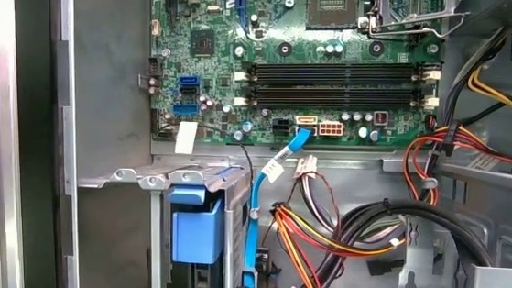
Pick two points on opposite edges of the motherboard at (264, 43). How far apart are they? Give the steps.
Physical size ≈ 24.5 cm
Endpoints: (152, 43), (441, 43)
Apparent size = 441 - 152 = 289 px
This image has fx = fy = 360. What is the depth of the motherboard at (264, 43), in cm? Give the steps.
Distance = focal length * physical size / apparent size = 360 * 24.5 / 289 = 30.5 cm
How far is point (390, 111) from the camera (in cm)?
30.2
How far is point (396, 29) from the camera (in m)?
0.296
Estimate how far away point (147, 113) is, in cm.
33.3
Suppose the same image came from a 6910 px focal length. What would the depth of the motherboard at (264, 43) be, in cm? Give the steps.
Distance = focal length * physical size / apparent size = 6910 * 24.5 / 289 = 585.8 cm
